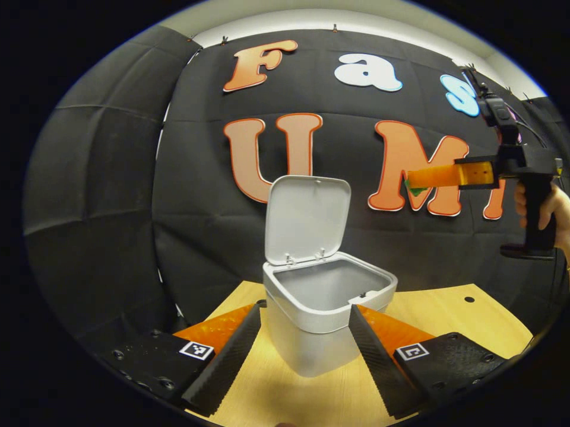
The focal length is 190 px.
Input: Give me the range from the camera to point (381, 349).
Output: Roughly 6.3 cm.
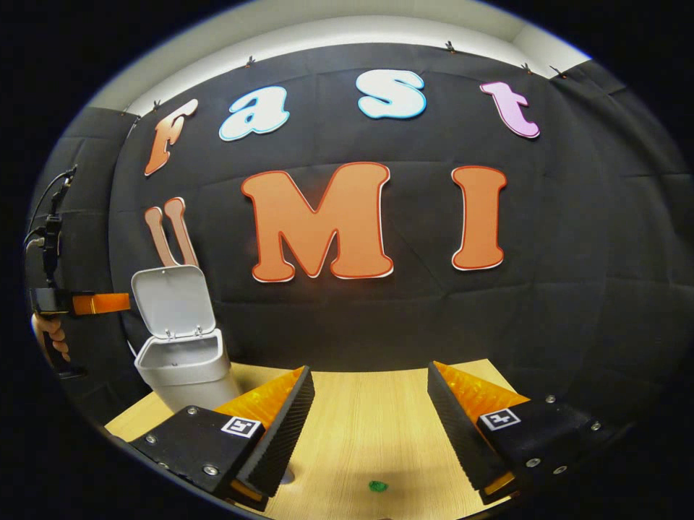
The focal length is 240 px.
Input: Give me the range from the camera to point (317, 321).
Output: Roughly 63.0 cm.
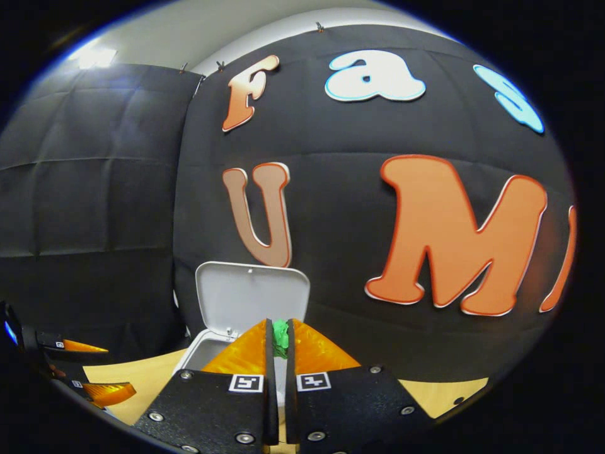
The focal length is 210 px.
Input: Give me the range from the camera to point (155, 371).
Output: Roughly 37.3 cm.
